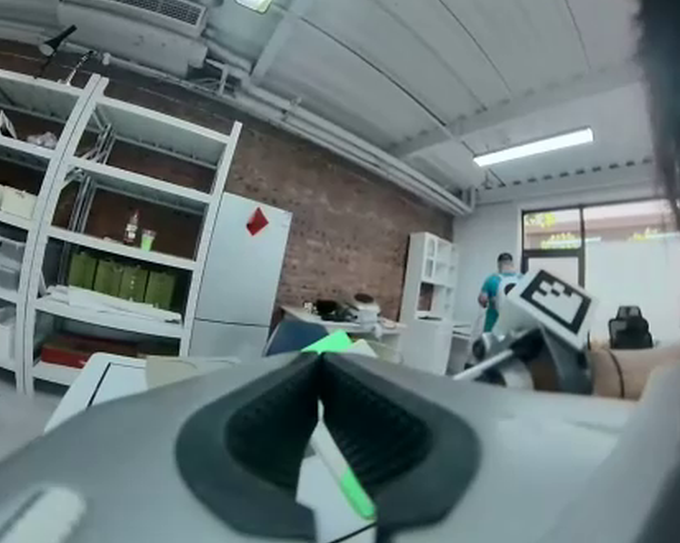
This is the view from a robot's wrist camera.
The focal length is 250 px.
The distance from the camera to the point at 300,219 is 8 feet.
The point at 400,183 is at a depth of 10 feet.
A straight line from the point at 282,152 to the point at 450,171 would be 8 feet long.
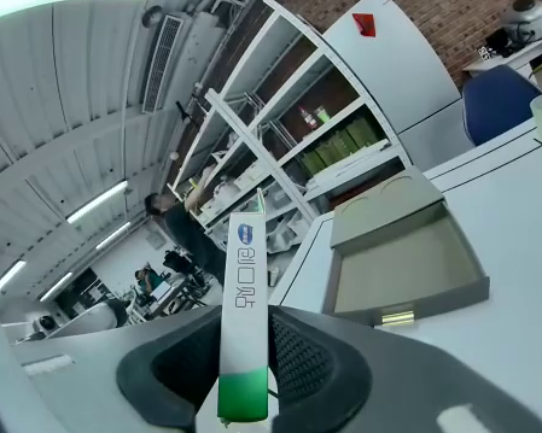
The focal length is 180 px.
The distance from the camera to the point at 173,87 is 6 feet.
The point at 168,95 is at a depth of 6 feet.
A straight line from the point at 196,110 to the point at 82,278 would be 18 feet long.
